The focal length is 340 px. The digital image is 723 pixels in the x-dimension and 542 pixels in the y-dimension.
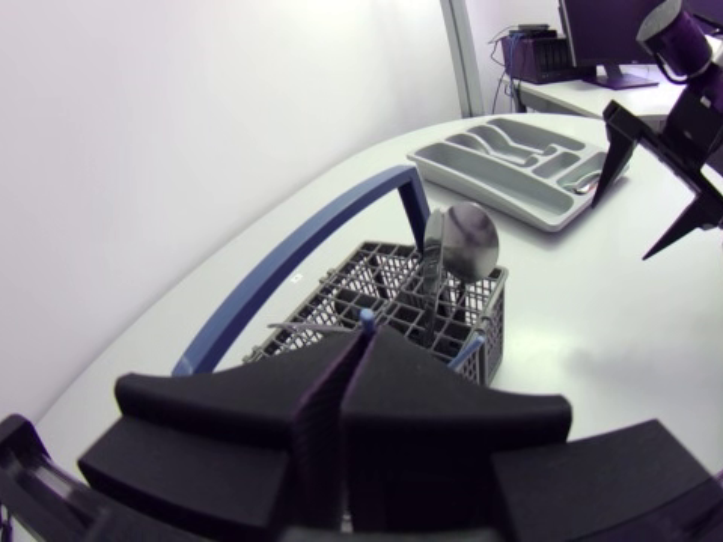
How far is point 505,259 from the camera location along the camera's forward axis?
17.00 inches

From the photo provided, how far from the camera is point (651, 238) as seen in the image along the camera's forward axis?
1.182 ft

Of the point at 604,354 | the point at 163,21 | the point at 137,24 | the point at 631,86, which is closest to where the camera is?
the point at 604,354

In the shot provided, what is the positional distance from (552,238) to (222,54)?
0.721 meters

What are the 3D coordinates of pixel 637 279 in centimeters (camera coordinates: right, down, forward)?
(34.3, 1.8, 32.5)

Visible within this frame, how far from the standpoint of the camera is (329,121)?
84.4 cm

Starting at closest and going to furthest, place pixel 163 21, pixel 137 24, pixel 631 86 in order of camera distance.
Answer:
pixel 137 24, pixel 163 21, pixel 631 86

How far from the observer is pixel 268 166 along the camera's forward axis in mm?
753

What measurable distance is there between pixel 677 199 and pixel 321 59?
0.872 meters

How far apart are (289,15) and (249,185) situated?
43.8 centimetres

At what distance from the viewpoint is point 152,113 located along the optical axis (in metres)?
0.517

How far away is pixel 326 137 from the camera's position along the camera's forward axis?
855 mm

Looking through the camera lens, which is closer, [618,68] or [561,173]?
[561,173]

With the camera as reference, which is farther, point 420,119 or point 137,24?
point 420,119

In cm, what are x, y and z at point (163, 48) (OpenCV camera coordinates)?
(-40.1, -41.9, 47.9)

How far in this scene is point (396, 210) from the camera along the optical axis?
60.7 cm

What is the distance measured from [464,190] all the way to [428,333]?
1.316ft

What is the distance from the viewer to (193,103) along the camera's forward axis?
1.879 ft

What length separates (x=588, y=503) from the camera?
0.086 ft

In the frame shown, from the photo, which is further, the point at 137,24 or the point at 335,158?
the point at 335,158

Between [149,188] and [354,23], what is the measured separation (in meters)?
0.717

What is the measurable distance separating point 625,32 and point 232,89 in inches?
55.83

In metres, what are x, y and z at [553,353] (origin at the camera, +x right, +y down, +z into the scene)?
(0.195, 0.088, 0.305)
